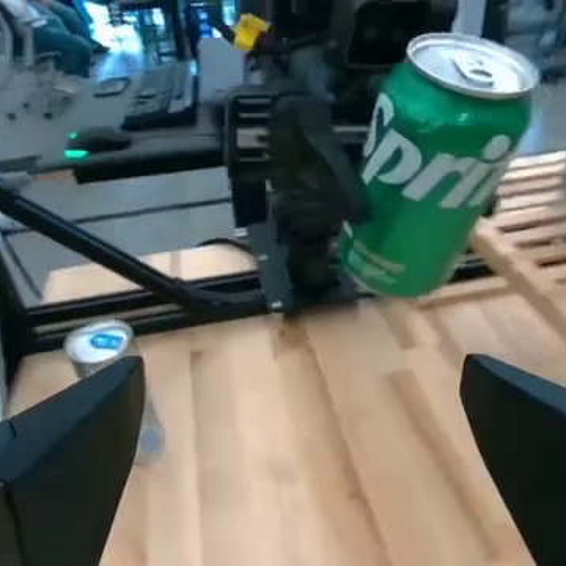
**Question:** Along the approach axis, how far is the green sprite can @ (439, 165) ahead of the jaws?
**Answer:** 12.7 cm forward.

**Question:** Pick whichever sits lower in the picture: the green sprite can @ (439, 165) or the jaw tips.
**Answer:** The jaw tips.

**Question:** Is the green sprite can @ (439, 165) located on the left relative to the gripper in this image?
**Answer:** No

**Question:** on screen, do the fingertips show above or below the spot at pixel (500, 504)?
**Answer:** Above.

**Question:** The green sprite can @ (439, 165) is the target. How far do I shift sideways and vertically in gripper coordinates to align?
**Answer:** 6.6 cm right, 2.7 cm up.

